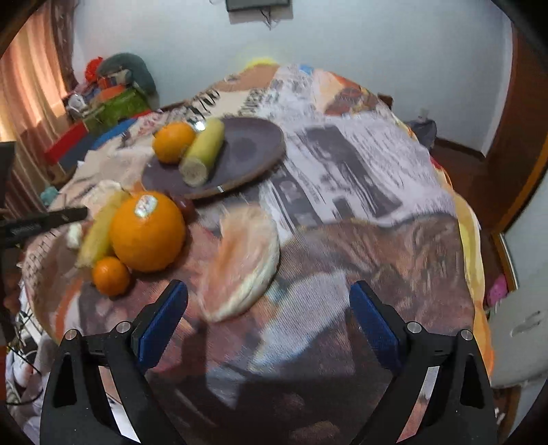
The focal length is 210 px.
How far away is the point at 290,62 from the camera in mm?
1101

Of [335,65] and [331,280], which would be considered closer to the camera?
[331,280]

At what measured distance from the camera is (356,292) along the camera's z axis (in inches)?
3.99

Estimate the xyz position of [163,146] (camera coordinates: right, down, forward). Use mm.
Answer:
(-138, -107, 242)

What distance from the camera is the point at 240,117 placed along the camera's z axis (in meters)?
0.30

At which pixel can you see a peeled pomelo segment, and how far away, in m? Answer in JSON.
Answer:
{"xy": [243, 263], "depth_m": 0.141}

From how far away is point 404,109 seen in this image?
118.9 cm

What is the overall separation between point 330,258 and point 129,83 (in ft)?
6.08

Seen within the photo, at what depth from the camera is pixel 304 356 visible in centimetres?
11.2

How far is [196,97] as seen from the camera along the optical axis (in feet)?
1.96

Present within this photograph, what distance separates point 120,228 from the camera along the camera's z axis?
133 mm

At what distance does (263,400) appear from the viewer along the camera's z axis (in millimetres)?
93

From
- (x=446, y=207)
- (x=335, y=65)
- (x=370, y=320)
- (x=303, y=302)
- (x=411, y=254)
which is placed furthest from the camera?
(x=335, y=65)

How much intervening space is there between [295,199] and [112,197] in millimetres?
198

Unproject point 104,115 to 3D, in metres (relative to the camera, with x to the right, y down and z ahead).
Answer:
(-1.177, -0.806, 1.025)

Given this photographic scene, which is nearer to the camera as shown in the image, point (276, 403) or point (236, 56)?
point (276, 403)

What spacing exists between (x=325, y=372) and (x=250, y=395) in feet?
0.15

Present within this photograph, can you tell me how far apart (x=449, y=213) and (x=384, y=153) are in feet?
0.41
